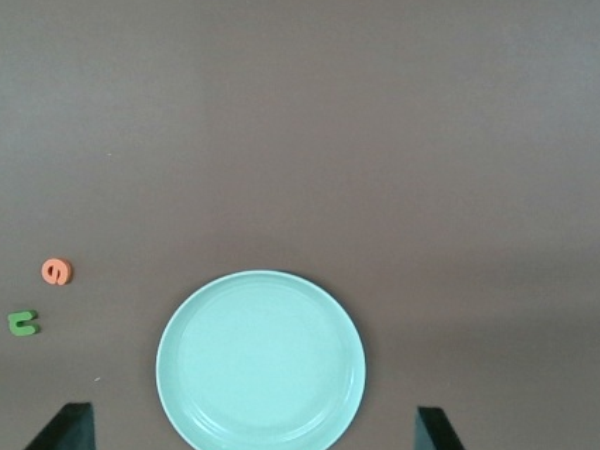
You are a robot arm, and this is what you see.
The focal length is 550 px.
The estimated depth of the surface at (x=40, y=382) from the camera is 54 centimeters.
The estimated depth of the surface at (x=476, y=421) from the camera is 55 centimeters.
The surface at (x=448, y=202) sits 52 centimeters from the camera.
